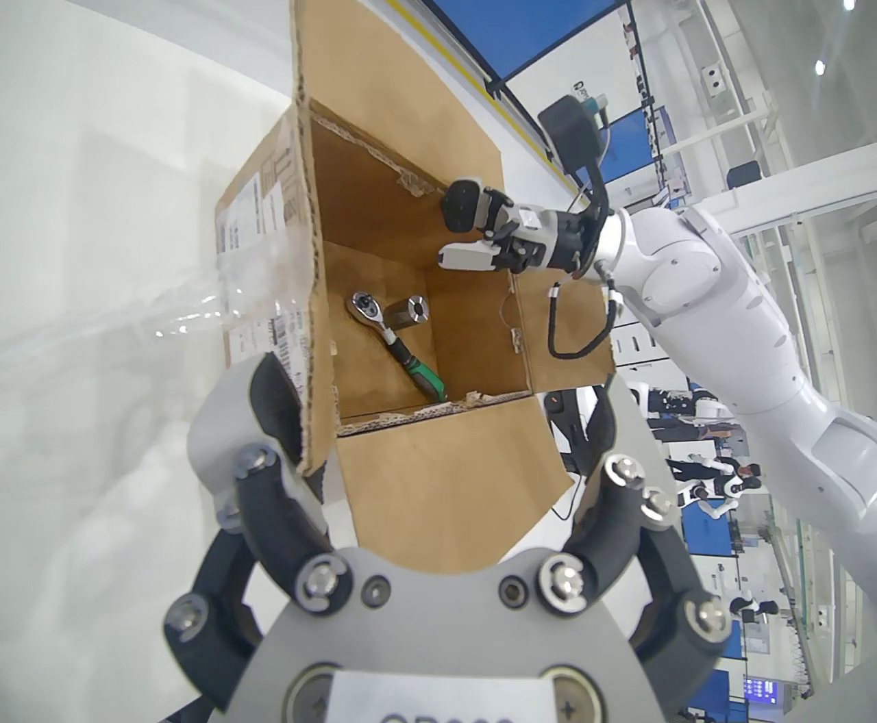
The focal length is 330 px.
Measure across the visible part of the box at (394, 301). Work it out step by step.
True size ≈ 40.9 cm
Endpoints: (275, 126), (540, 517)
Apparent size = √((540 - 275)² + (517 - 126)²) = 472 px
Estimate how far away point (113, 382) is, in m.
0.234
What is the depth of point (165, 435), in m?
0.254
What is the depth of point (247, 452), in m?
0.081
